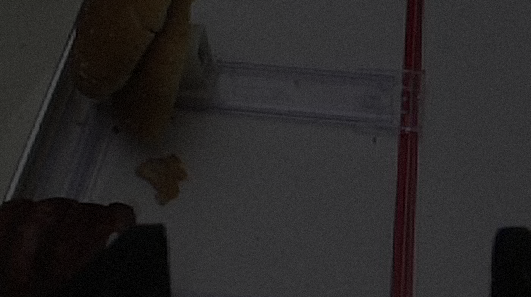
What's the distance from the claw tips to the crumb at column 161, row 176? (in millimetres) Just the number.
268
